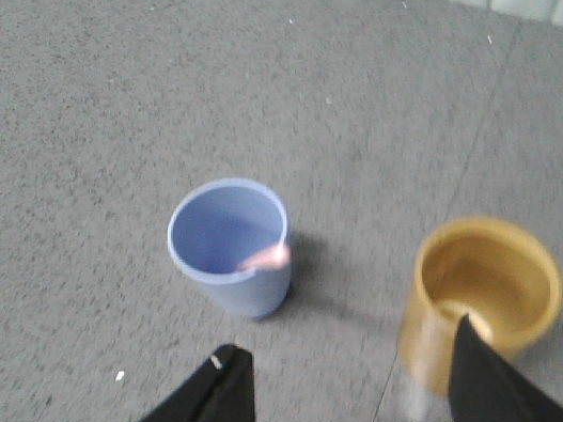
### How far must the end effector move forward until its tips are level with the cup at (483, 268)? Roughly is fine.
About 23 centimetres

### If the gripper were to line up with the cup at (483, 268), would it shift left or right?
Right

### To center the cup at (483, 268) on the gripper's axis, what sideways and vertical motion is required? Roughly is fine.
9 centimetres right, then 8 centimetres down

